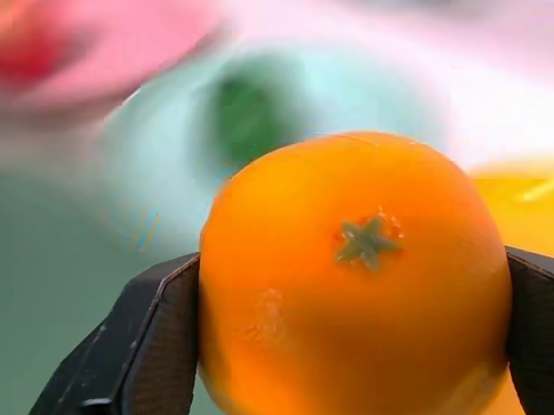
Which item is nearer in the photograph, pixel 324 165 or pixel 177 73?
pixel 324 165

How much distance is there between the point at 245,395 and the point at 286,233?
0.030 m

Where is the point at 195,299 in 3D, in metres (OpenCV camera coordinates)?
(-0.016, 0.018, 0.088)

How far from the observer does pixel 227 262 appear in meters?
0.082

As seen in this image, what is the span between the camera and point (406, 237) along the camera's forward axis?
7.6 centimetres

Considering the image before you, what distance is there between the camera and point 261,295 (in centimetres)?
7.7

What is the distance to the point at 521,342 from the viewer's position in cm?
8.0

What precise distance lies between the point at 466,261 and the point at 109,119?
29.3cm

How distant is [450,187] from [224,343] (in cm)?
5.1

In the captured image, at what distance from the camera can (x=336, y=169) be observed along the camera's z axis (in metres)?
0.085

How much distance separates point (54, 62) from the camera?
0.370m

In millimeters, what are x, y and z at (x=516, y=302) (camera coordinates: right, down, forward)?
(45, 18, 82)

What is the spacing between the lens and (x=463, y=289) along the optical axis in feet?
0.247

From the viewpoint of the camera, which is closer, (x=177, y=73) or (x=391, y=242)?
(x=391, y=242)

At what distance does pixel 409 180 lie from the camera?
8.2cm

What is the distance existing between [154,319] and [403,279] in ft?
0.133

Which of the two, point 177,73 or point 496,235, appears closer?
point 496,235

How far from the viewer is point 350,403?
2.84 inches

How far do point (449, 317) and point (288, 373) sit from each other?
29 mm

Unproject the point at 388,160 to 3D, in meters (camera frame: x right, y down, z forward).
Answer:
(0.021, -0.009, 0.086)

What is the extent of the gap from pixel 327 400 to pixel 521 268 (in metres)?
0.044
